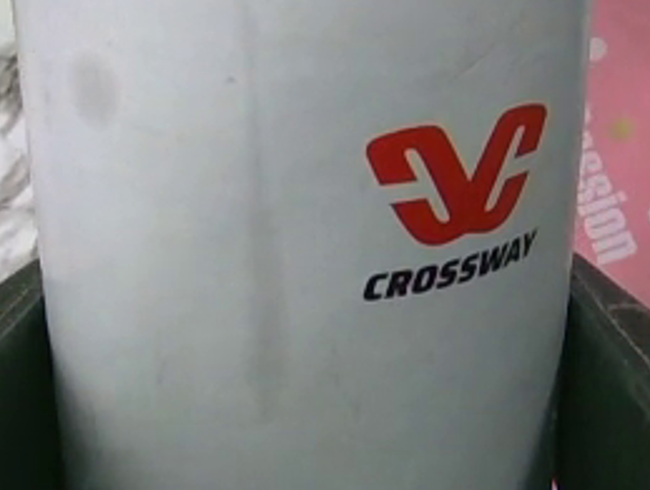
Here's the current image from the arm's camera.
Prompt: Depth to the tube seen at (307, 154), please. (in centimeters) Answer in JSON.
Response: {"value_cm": 8.6}

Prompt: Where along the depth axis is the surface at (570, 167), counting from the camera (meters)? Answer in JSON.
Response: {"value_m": 0.105}

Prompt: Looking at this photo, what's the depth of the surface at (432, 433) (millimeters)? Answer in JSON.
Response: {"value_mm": 101}

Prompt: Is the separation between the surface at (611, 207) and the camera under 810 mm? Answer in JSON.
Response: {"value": true}

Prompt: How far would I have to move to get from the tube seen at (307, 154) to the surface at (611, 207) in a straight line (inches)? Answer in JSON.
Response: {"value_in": 12.0}

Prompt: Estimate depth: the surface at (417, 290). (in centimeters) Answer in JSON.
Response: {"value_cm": 9.3}

